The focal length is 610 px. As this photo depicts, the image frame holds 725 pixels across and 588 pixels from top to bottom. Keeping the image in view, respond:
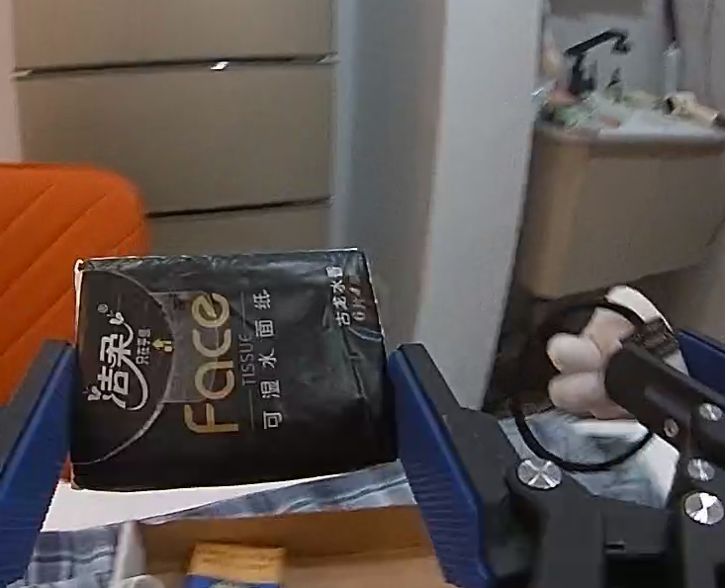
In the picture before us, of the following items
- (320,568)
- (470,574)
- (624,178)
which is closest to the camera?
(470,574)

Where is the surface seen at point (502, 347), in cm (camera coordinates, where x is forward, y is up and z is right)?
(196.6, -18.2, 46.5)

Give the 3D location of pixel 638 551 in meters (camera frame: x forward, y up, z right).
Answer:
(0.073, -0.036, 0.039)

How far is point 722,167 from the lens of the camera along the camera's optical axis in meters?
1.559

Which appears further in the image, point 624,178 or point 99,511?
point 624,178

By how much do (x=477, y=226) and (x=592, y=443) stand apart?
2.850ft

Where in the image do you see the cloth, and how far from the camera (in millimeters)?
[53, 574], 308 millimeters

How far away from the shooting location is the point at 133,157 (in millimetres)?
872

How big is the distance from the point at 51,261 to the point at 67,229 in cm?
3.4

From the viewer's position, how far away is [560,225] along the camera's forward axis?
138.4 cm

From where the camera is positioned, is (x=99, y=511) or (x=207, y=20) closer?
(x=99, y=511)

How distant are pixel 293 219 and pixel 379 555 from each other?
0.741m

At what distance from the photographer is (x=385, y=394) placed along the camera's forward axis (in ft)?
0.389

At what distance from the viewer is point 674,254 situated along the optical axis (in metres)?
1.625

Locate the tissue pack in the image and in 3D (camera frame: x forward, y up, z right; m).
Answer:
(226, 372), at (0.112, -0.015, -0.025)

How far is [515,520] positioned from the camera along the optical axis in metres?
0.080

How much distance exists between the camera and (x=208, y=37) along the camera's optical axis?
835 mm

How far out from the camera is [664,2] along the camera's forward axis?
1.759 metres

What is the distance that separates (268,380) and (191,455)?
0.066ft
